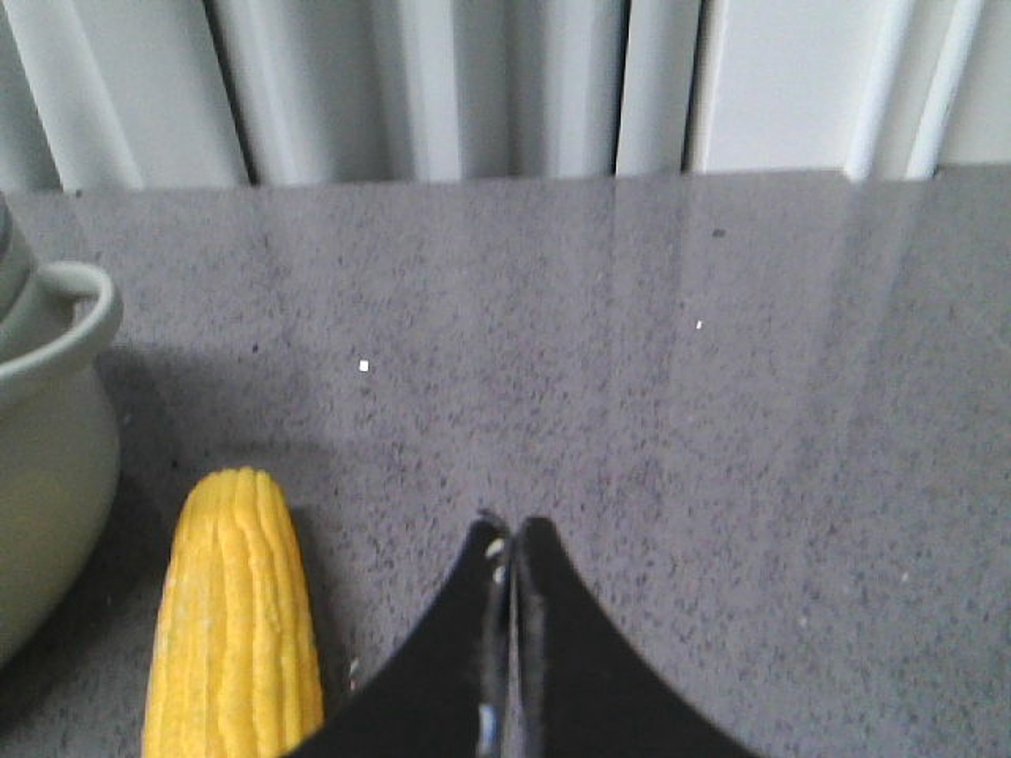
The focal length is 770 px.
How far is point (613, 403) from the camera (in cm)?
39.4
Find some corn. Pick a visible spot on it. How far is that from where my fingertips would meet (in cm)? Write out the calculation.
Where the fingertips would meet: at (516, 572), depth ~ 11.7 cm
Corn: at (233, 686), depth ~ 22.4 cm
Forward = object depth - fingertip depth = 22.4 - 11.7 = 10.7 cm
Right of the fingertips ~ -8.1 cm
Down from the fingertips ~ 6.1 cm
Straight-line distance = sqrt(forward**2 + right**2 + down**2) = sqrt(10.7**2 + (-8.1)**2 + 6.1**2) = 14.7 cm
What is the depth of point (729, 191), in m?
0.597
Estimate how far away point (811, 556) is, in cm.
31.4
